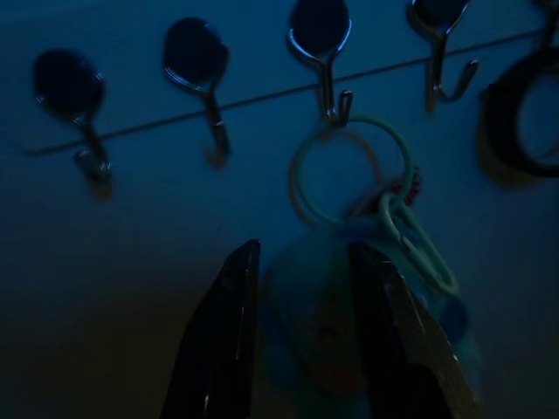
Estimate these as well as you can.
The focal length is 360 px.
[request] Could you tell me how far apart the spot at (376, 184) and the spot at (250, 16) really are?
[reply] 2.8 inches
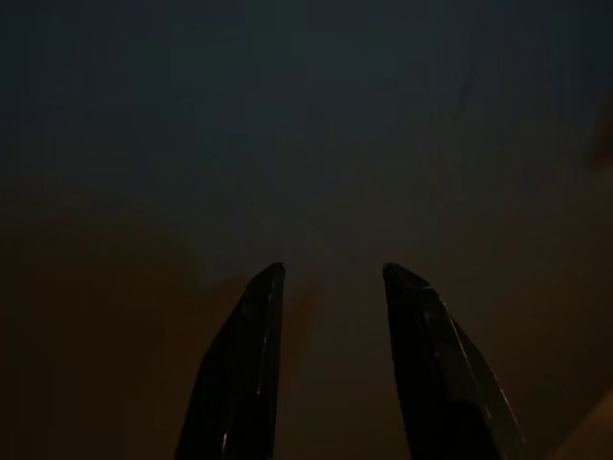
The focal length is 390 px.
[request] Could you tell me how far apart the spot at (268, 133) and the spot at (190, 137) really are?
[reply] 0.8 inches
